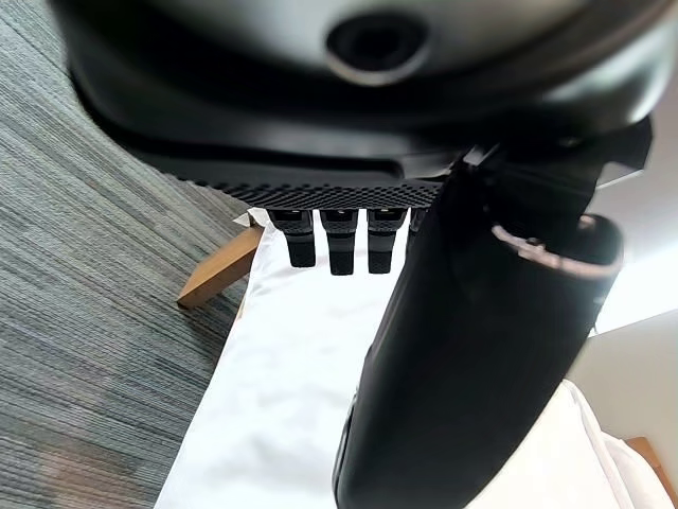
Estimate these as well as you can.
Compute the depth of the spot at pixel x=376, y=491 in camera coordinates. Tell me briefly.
The range from the camera to the spot at pixel x=376, y=491 is 0.090 metres.
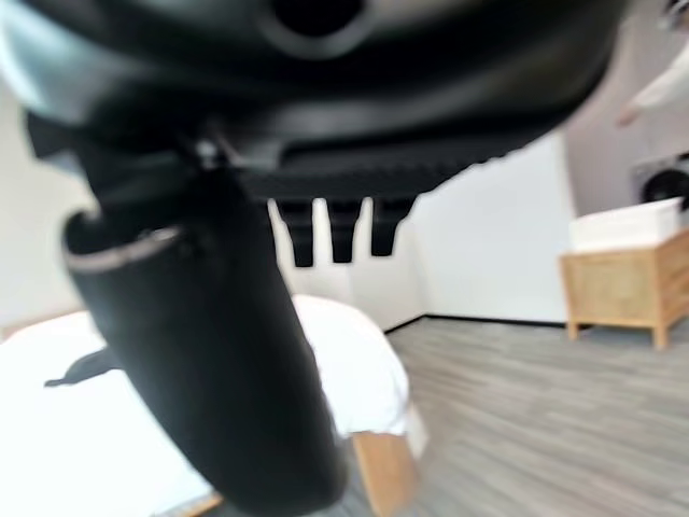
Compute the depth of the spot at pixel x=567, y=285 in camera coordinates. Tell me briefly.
The range from the camera to the spot at pixel x=567, y=285 is 1.762 metres.
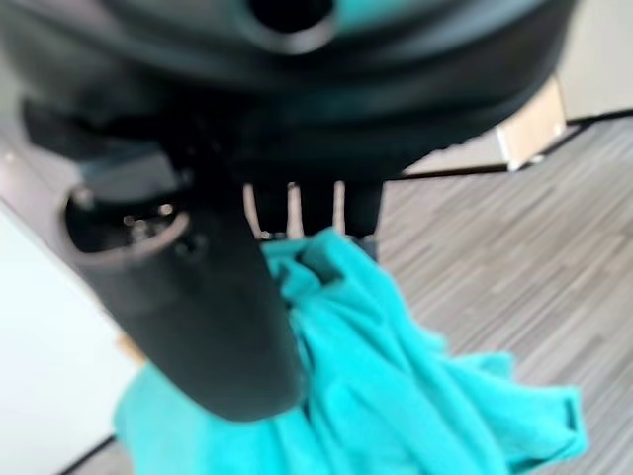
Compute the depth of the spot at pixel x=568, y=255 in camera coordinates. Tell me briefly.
The range from the camera to the spot at pixel x=568, y=255 is 0.912 metres.
